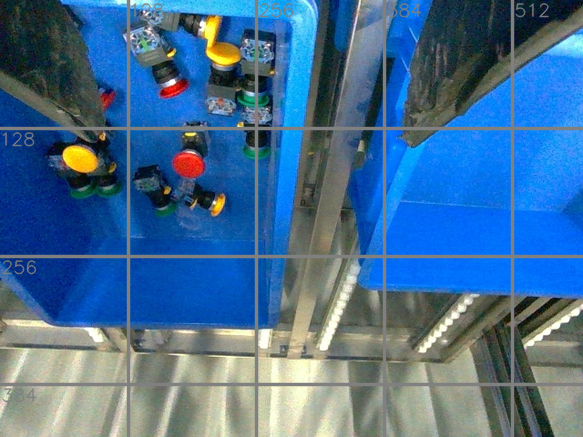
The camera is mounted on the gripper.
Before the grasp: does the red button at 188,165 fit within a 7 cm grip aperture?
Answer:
yes
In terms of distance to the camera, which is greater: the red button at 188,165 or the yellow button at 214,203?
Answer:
the yellow button
